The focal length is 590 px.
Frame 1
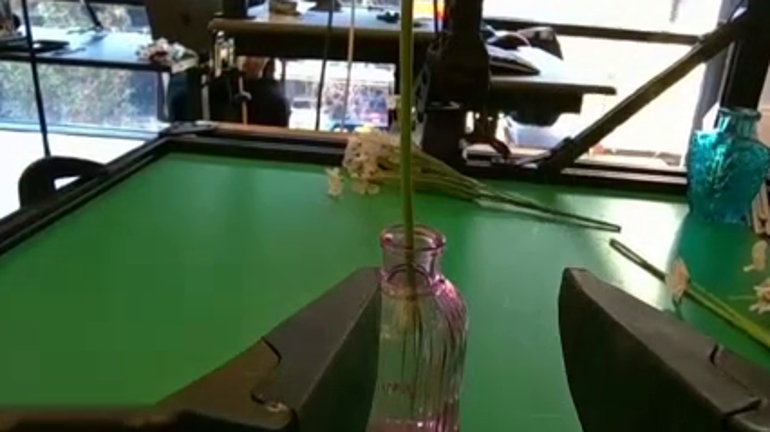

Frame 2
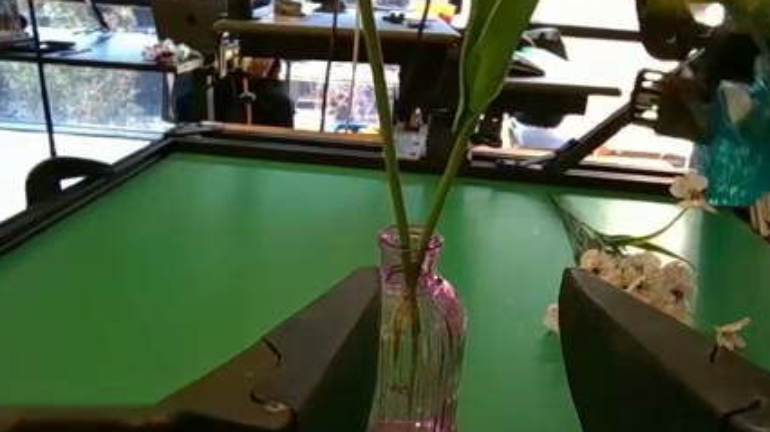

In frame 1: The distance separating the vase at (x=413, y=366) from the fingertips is 0.14m.
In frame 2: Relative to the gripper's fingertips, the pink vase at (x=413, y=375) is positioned 0.01m to the left, 0.10m down and 0.10m forward.
